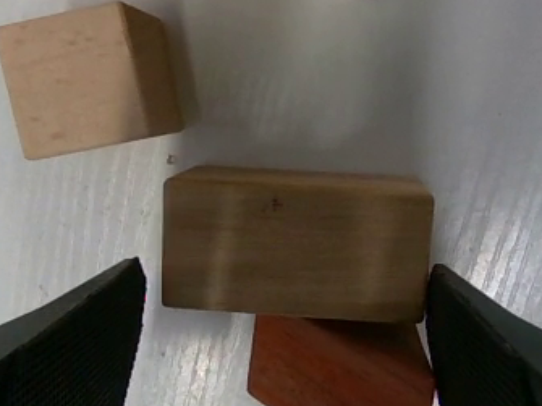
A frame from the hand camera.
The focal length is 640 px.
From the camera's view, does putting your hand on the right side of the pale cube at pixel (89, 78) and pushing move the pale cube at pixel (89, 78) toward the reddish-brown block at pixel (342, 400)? no
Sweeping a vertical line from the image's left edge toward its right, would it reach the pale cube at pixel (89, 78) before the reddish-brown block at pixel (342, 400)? yes
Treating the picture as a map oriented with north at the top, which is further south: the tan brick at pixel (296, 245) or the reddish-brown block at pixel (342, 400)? the reddish-brown block
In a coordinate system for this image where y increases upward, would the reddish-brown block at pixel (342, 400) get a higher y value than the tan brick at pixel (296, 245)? no
